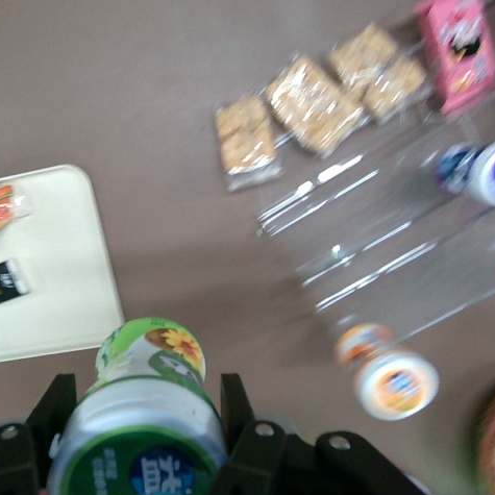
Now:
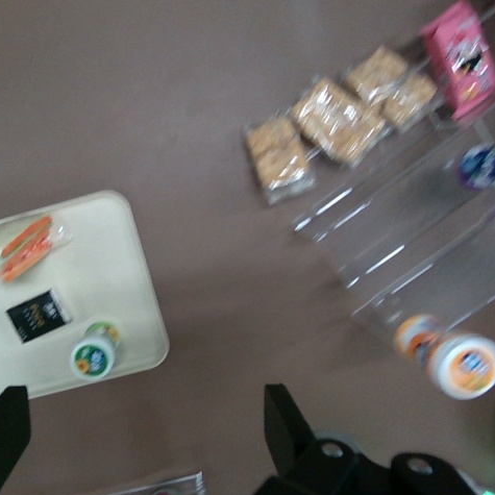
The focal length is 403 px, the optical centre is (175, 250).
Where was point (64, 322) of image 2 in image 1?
[19, 293]
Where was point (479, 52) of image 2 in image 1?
[478, 36]
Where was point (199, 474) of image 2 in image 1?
hidden
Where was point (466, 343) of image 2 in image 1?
[397, 362]
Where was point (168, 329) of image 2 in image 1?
[124, 310]
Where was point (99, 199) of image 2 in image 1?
[60, 172]
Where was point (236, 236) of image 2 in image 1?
[198, 220]
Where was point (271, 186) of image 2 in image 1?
[232, 171]
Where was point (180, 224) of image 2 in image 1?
[142, 204]
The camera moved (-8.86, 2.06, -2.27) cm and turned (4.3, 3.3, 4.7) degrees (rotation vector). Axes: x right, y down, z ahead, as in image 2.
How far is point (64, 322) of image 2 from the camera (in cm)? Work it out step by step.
Match in image 1: (19, 293)
Lens distortion: small
Without the rotation = (19, 293) rotated by (-4.3, -3.3, -4.7) degrees = (-5, 339)
Parallax in x = -5 - 64 = -69 px
Pixels from centre = -5 - 175 = -180 px
Depth = (focal length × move right - pixels from centre × move ahead) / parallax = (403 × (-8.86) - (-180) × (-2.27)) / (-69) = (-3570.58 - 408.6) / (-69) = -3979.18 / (-69) = 57.7 cm
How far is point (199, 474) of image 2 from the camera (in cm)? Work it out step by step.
Match in image 1: hidden, so can't triangulate
Estimated depth ≈ 62.4 cm
